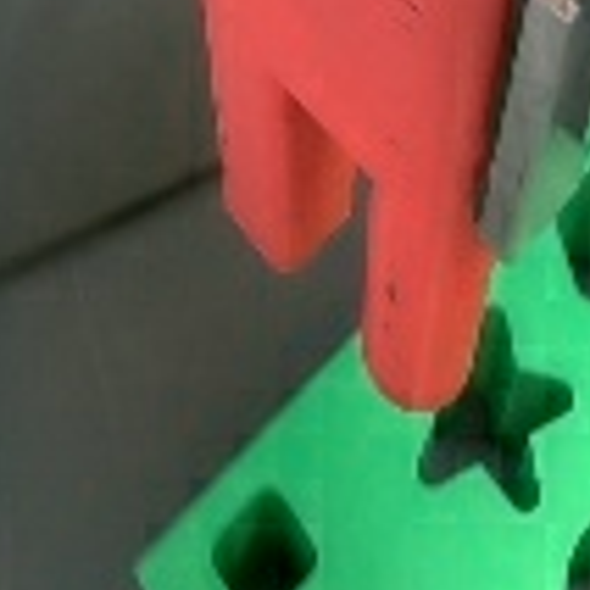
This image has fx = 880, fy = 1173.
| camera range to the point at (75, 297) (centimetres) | 37.0 |
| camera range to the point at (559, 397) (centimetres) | 29.5 |
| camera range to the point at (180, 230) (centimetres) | 38.2 |
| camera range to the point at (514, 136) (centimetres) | 11.6 |
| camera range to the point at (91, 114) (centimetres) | 37.0 |
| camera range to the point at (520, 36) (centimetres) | 10.8 |
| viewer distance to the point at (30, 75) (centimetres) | 35.9 |
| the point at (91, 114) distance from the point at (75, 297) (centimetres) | 5.9 |
